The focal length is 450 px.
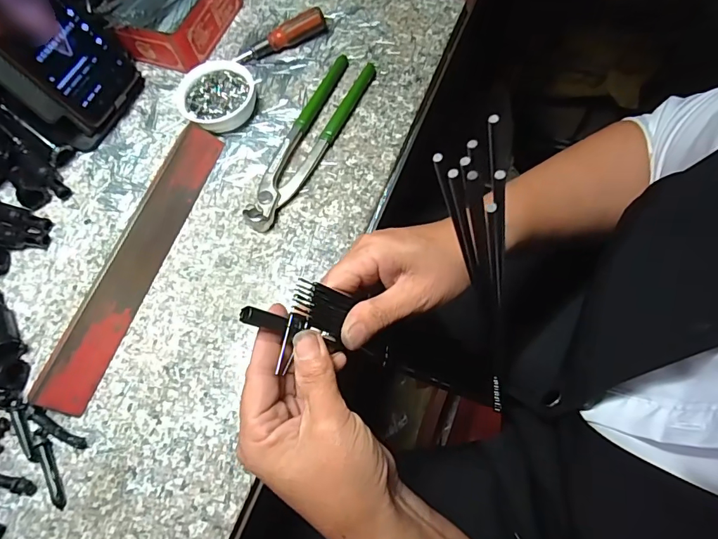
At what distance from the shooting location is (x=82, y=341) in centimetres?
34.4

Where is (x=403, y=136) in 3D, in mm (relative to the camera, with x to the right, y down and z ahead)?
(41, -123, 419)

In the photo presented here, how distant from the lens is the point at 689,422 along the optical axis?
0.712 feet

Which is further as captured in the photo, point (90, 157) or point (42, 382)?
point (90, 157)

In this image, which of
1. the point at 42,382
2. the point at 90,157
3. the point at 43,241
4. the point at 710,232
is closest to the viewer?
the point at 710,232

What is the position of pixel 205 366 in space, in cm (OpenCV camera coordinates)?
(-11.9, 7.5, 34.9)

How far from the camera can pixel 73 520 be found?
314 millimetres

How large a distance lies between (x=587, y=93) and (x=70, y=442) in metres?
1.33

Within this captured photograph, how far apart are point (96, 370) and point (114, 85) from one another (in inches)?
10.84

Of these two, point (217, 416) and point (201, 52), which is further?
point (201, 52)

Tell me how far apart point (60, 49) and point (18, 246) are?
0.18 m

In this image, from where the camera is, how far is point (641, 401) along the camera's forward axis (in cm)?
24.7

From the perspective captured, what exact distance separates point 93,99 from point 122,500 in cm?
35.2

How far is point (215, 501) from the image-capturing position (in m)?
0.31

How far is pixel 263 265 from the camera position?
1.243 feet

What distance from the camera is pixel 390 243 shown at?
27.8cm

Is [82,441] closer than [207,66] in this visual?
Yes

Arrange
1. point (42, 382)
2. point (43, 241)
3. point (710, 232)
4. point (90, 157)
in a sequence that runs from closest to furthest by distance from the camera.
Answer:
point (710, 232) < point (42, 382) < point (43, 241) < point (90, 157)

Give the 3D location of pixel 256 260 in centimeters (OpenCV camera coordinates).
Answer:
(-8.6, -0.8, 38.1)

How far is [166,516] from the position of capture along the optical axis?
31.0 cm

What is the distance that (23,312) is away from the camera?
382 mm

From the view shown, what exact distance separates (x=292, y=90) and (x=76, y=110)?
0.20 m

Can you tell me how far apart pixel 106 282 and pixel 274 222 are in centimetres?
13.9
